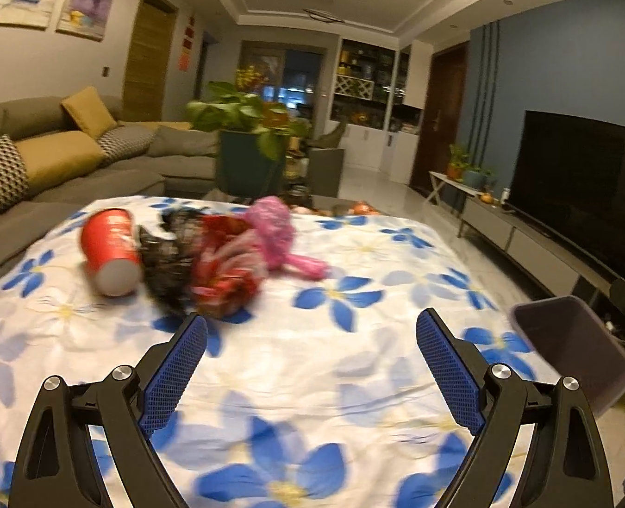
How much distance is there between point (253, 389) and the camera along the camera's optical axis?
199mm

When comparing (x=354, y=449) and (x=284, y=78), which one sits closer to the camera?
(x=354, y=449)

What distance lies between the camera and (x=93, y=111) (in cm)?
127.3

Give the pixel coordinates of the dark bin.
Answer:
[573,353]

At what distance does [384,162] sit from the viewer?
4648 mm

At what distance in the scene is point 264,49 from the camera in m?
4.053

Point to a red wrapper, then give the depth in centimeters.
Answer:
(225, 276), 25.9 centimeters

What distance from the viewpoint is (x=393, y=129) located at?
448.3cm

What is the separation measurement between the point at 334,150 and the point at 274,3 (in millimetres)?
3264

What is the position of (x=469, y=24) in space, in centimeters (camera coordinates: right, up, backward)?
(193.5, 277.3, -217.0)

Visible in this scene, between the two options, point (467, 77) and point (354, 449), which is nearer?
point (354, 449)

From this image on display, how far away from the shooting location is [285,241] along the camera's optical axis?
367mm

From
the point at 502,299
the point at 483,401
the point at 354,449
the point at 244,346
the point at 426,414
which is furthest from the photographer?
the point at 502,299

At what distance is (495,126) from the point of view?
2218 millimetres

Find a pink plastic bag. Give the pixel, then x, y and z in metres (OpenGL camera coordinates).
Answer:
[275,232], at (-0.046, 0.026, -0.347)

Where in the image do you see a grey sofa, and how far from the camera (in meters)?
[91,187], 0.992 meters

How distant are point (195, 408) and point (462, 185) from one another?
2.825 m

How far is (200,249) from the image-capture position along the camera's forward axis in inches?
10.27

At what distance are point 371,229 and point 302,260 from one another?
19.7 cm

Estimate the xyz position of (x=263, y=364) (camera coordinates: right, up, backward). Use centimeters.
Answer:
(-4.2, -9.4, -22.4)

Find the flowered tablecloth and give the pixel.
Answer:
(315, 376)

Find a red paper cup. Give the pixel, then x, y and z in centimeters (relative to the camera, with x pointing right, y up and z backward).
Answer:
(110, 255), at (-19.3, -0.4, -22.1)

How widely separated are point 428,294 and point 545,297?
6.157 feet
